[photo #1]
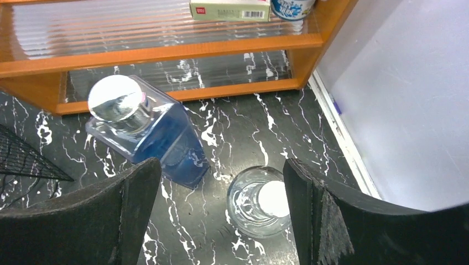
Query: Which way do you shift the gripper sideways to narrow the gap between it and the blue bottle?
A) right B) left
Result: B
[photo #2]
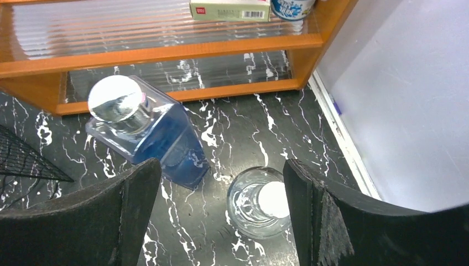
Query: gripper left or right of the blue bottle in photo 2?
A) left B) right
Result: B
